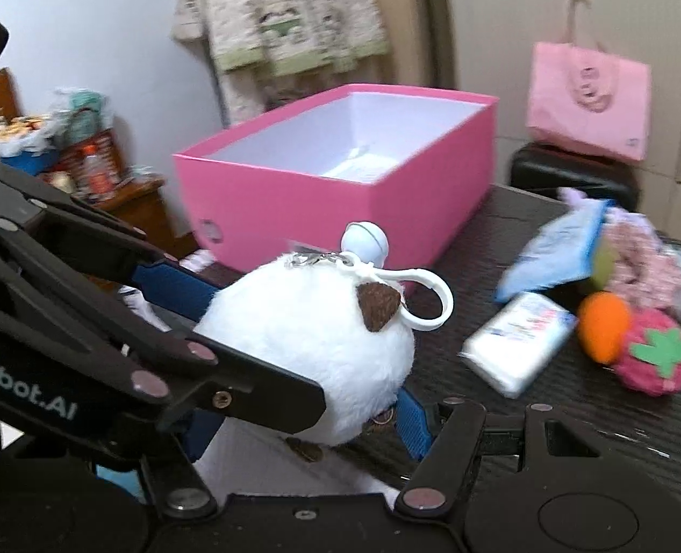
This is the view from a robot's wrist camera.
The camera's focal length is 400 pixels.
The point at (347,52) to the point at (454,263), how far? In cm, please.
About 102.5 cm apart.
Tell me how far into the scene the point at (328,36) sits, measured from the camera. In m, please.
It's 1.038 m away.
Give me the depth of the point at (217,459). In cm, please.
Its depth is about 20.9 cm.
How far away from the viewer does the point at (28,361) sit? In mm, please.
Depth: 51 mm.
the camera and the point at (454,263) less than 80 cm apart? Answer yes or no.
yes
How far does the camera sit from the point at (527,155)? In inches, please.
Roughly 35.6 in from the viewpoint.
